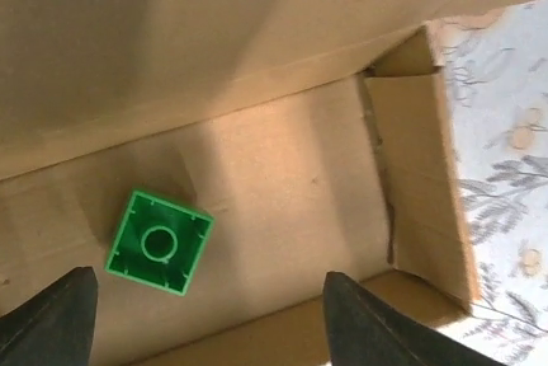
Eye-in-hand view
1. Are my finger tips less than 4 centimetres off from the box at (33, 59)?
No.
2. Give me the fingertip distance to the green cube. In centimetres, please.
Approx. 6.3 centimetres.
